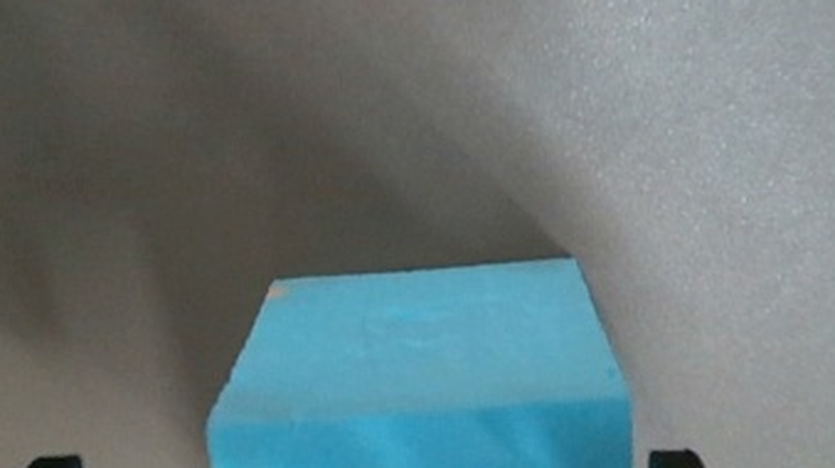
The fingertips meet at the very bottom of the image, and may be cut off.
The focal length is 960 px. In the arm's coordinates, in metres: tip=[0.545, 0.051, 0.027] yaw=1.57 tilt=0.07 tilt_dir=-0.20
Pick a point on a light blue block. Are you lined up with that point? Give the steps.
Light blue block: at (417, 429)
Where the gripper would land: (369, 466)
Offset right in the picture ≈ 0.009 m
Offset up in the picture ≈ 0.021 m
Picture right, in the arm's axes = (cos(yaw), sin(yaw)) = (cos(1.57), sin(1.57)) = (0.001, 1.000)
Picture up, in the arm's axes = (-sin(yaw), cos(yaw)) = (-1.000, 0.001)
Move = offset right * picture right + offset up * picture up = 0.009 * (0.001, 1.000) + 0.021 * (-1.000, 0.001) = (-0.021, 0.009) m
Target = tip + move = (0.545, 0.051) + (-0.021, 0.009) = (0.524, 0.060) m
Distance to move = sqrt((-0.021)^2 + 0.009^2) = 0.023 m
Lined up (within 0.02 m)? 0.023 >= 0.02, so no
